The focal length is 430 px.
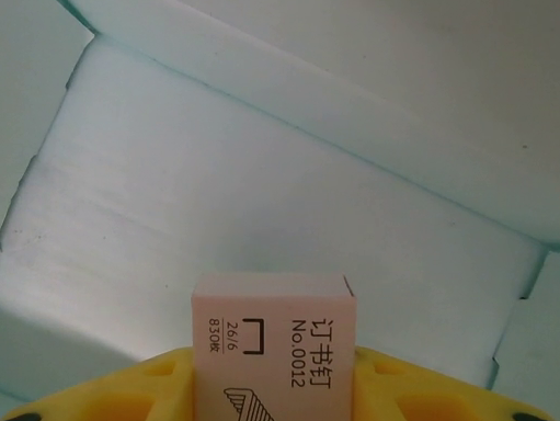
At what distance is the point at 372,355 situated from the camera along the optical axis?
0.09m

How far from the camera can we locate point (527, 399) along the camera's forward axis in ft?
0.37

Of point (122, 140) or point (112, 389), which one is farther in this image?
point (122, 140)

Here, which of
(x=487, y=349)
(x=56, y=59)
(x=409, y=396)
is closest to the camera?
(x=409, y=396)

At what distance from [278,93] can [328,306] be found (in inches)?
2.09

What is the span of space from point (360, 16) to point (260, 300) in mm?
71

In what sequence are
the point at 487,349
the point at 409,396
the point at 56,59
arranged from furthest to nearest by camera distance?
the point at 487,349, the point at 56,59, the point at 409,396

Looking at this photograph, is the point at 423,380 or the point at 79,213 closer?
the point at 423,380

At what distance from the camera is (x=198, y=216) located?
11.8 cm

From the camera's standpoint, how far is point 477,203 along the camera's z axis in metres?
0.12

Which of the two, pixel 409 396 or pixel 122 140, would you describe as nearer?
pixel 409 396

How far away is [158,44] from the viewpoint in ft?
0.34

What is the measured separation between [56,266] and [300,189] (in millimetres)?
70

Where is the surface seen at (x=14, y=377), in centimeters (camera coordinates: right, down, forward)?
(-7.3, 4.6, 11.6)

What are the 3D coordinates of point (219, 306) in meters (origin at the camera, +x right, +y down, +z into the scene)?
(-0.011, 0.018, 0.080)

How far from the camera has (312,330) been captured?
0.08 metres

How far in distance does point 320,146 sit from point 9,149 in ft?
0.26

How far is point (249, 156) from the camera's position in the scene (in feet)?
0.39

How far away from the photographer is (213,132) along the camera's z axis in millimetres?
117

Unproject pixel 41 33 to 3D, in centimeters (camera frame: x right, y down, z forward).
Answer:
(-5.4, -4.0, 9.4)

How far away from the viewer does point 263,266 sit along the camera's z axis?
120 mm

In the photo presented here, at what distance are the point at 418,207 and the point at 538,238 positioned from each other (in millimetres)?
37

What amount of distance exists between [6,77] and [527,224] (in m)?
0.13
